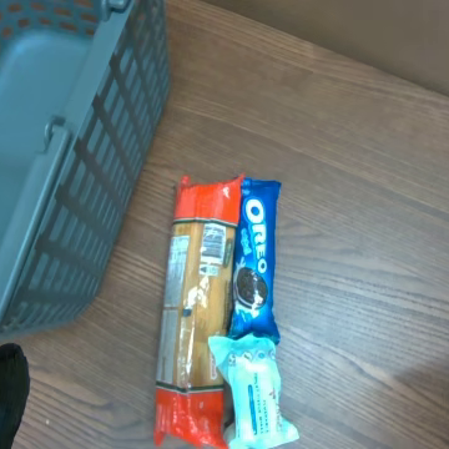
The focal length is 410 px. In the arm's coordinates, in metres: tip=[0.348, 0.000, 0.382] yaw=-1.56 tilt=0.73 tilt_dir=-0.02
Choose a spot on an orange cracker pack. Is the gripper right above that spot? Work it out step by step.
Orange cracker pack: at (196, 316)
Where the gripper would land: (221, 343)
Offset right in the picture ≈ -0.027 m
Offset up in the picture ≈ 0.028 m
Picture right, in the arm's axes = (cos(yaw), sin(yaw)) = (cos(-1.56), sin(-1.56)) = (0.011, -1.000)
Picture up, in the arm's axes = (-sin(yaw), cos(yaw)) = (1.000, 0.011)
Move = offset right × picture right + offset up × picture up = -0.027 × (0.011, -1.000) + 0.028 × (1.000, 0.011) = (0.028, 0.027) m
Goal = tip + move = (0.348, 0.000) + (0.028, 0.027) = (0.376, 0.027) m
Length of the move = √(0.028² + 0.027²) = 0.039 m
Lined up (within 0.02 m)? 0.039 ≥ 0.02, so no
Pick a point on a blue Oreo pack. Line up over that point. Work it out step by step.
Blue Oreo pack: at (253, 253)
Where the gripper would land: (221, 343)
Offset right in the picture ≈ 0.035 m
Offset up in the picture ≈ 0.100 m
Picture right, in the arm's axes = (cos(yaw), sin(yaw)) = (cos(-1.56), sin(-1.56)) = (0.011, -1.000)
Picture up, in the arm's axes = (-sin(yaw), cos(yaw)) = (1.000, 0.011)
Move = offset right × picture right + offset up × picture up = 0.035 × (0.011, -1.000) + 0.100 × (1.000, 0.011) = (0.100, -0.034) m
Goal = tip + move = (0.348, 0.000) + (0.100, -0.034) = (0.448, -0.034) m
Length of the move = √(0.100² + (-0.034)²) = 0.106 m
Lined up before the move (within 0.02 m)? 0.106 ≥ 0.02, so no
